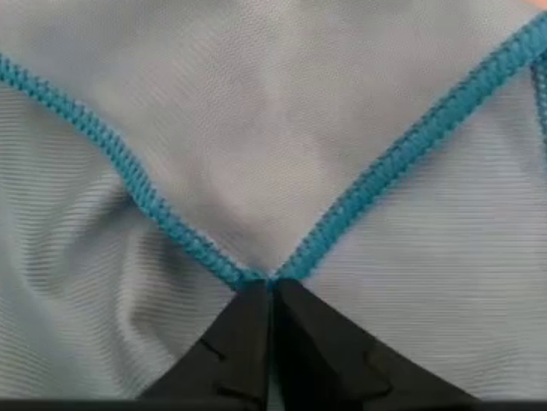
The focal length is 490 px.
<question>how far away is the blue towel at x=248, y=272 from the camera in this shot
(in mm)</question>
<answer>approximately 109 millimetres</answer>
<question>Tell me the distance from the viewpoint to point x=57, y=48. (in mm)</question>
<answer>approximately 122 millimetres</answer>
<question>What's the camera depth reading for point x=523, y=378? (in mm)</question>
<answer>approximately 105 millimetres</answer>
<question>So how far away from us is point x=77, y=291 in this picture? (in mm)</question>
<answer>approximately 109 millimetres</answer>
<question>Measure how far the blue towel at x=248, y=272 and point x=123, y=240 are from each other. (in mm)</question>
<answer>approximately 31 millimetres</answer>
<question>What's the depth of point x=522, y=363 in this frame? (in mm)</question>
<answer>approximately 106 millimetres</answer>
